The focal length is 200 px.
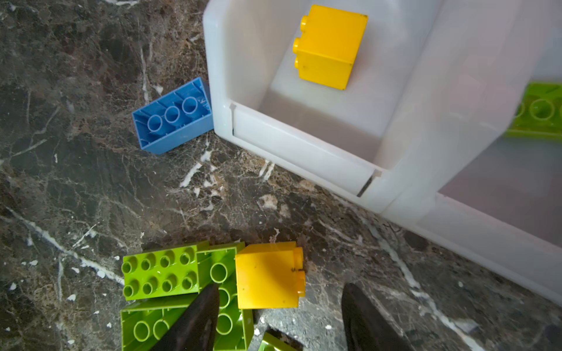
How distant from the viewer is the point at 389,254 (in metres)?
0.14

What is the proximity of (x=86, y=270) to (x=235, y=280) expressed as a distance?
14.9cm

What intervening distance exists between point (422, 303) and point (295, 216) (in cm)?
10.4

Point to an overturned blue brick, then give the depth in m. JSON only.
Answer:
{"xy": [173, 119], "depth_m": 0.163}

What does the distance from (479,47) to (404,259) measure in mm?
122

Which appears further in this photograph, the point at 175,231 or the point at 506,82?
the point at 175,231

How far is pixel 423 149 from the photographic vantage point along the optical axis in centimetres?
8.4

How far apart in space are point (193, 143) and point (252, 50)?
3.59 inches

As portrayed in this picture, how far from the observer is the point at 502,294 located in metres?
0.13

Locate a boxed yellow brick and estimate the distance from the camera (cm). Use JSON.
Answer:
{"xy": [330, 46], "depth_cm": 12.8}

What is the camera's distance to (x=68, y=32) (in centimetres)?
20.9

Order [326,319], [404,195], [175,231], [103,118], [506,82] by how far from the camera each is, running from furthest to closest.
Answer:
[103,118] → [175,231] → [326,319] → [404,195] → [506,82]

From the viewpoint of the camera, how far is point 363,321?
6.7 cm

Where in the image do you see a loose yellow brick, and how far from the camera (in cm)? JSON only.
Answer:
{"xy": [270, 275], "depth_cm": 12.6}

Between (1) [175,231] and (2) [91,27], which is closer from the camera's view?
(1) [175,231]

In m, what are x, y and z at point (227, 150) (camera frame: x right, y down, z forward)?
(-0.044, -0.025, 0.170)

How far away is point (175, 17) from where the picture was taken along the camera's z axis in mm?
190

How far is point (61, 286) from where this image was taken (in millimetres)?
183

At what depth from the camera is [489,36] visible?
0.237 ft

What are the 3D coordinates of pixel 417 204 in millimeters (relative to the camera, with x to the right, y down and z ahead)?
(72, 11, 102)
